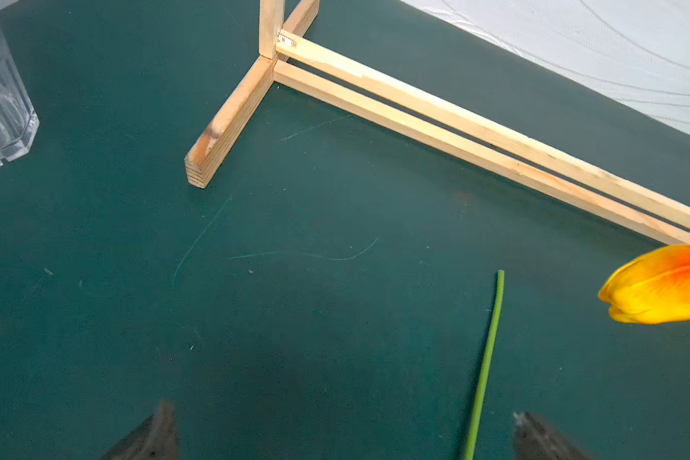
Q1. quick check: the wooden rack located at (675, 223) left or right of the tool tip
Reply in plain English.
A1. Right, judging by the image.

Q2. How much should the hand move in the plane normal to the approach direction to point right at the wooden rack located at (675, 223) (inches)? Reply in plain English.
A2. Go 12.1 inches to the right and 1.7 inches down.

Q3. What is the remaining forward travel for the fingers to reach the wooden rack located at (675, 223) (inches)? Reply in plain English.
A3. Estimated 8.9 inches.

